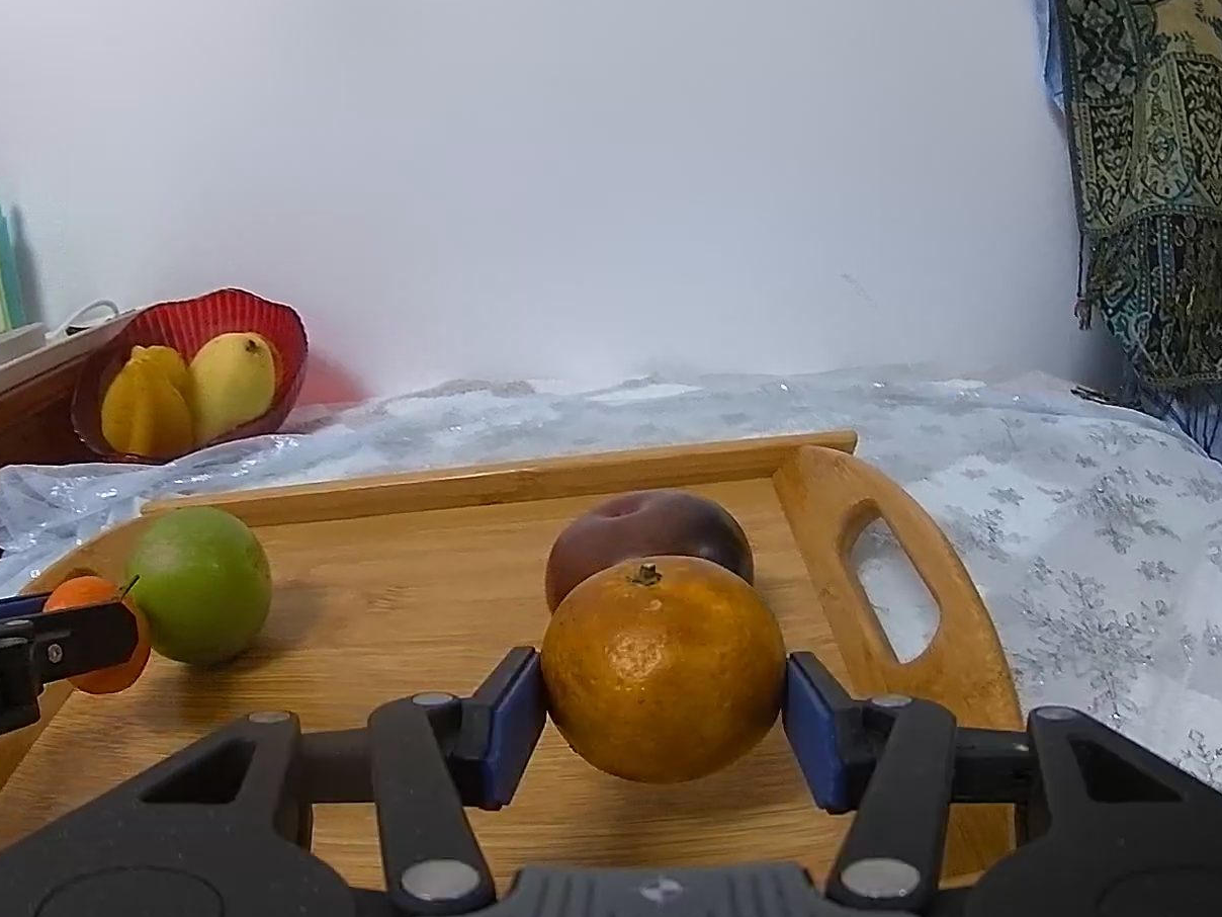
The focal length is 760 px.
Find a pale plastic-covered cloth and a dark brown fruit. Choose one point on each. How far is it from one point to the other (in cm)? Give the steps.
Pale plastic-covered cloth: pixel (1153, 596), depth: about 25.2 cm
Dark brown fruit: pixel (647, 523), depth: about 22.8 cm
Offset in the image plane: about 20.2 cm
Depth offset = 25.2 - 22.8 = 2.4 cm
Distance = sqrt(offset in the image plane^2 + depth offset^2) = sqrt(20.2^2 + 2.4^2) = 20.3 cm
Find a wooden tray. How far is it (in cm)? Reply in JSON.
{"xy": [406, 583], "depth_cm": 29.5}
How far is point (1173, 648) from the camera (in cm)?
22.3
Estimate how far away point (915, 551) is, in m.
0.23
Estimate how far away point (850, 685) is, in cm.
21.8
